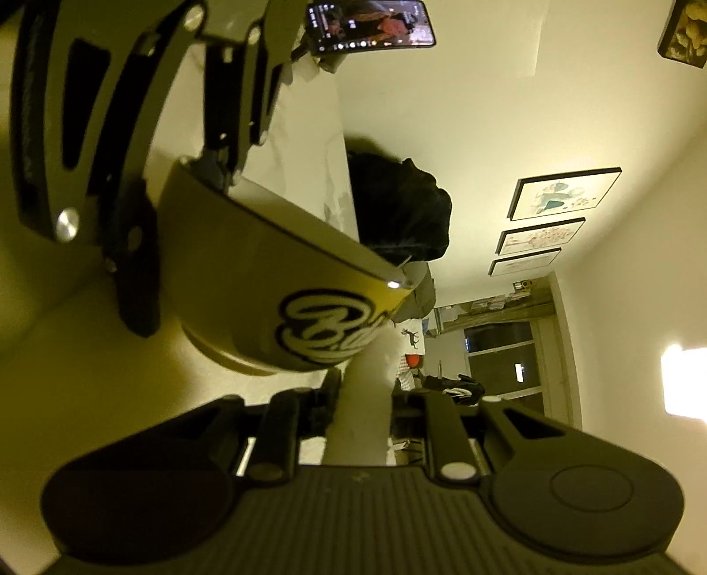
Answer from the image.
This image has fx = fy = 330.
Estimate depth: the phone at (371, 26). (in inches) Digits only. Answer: 11.3
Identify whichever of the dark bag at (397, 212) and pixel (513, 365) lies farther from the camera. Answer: pixel (513, 365)
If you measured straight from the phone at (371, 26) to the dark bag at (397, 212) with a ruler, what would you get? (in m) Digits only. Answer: 0.886
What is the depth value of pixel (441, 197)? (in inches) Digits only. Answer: 47.9
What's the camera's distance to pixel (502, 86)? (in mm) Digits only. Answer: 948
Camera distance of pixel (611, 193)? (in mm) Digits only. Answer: 1766
